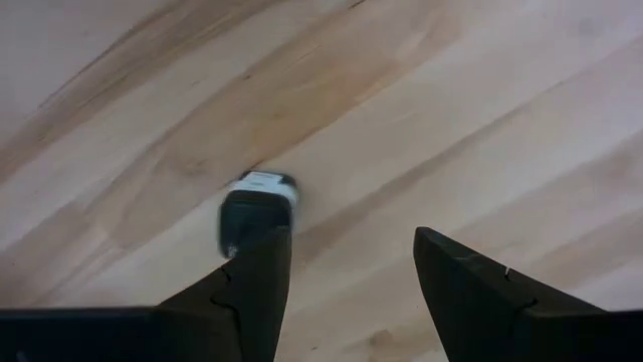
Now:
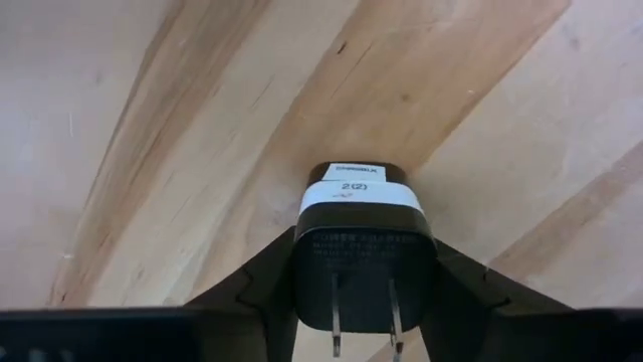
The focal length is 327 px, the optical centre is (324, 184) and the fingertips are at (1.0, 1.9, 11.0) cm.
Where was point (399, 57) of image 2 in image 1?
[279, 93]
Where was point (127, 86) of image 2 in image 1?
[103, 46]
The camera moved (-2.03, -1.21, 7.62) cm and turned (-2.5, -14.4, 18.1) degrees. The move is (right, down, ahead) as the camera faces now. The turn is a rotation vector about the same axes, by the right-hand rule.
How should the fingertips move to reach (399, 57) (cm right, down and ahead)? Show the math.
Match in image 1: (279, 93)
Lens distortion: small
With the camera's turn undone = (279, 93) rotated by (2.5, 14.4, -18.1) degrees = (332, 85)
Disparity in x = 332 - 399 = -67 px
Pixels from centre = 332 - 324 = 8 px
Depth = (focal length * move right - pixels from centre * move ahead) / disparity = (327 * (-2.03) - 8 * 7.62) / (-67) = (-663.81 - 60.96) / (-67) = -724.77 / (-67) = 10.8 cm
Right of the camera = (x - centre x) * depth / focal length = (399 - 324) * 10.8 / 327 = 2.5 cm
Down from the camera = (y - centre y) * depth / focal length = (57 - 184) * 10.8 / 327 = -4.2 cm
From the fingertips = (right, down, depth) - fingertips = (2.5, -4.2, 10.8) - (1.0, 1.9, 11.0) = (1.5, -6.1, -0.2) cm
If I closed now, would that point be between the fingertips? no
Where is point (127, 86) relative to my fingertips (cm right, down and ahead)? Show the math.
Match in image 1: (103, 46)
Lens distortion: small
With the camera's turn undone = (103, 46) rotated by (2.5, 14.4, -18.1) degrees = (176, 104)
Disparity in x = 176 - 127 = 49 px
Pixels from centre = 176 - 324 = -148 px
Depth = (focal length * move right - pixels from centre * move ahead) / disparity = (327 * (-2.03) - (-148) * 7.62) / 49 = (-663.81 - (-1127.76)) / 49 = 463.95 / 49 = 9.5 cm
Right of the camera = (x - centre x) * depth / focal length = (127 - 324) * 9.5 / 327 = -5.7 cm
Down from the camera = (y - centre y) * depth / focal length = (86 - 184) * 9.5 / 327 = -2.8 cm
From the fingertips = (right, down, depth) - fingertips = (-5.7, -2.8, 9.5) - (1.0, 1.9, 11.0) = (-6.7, -4.7, -1.5) cm
If I closed now, would that point be between the fingertips? no
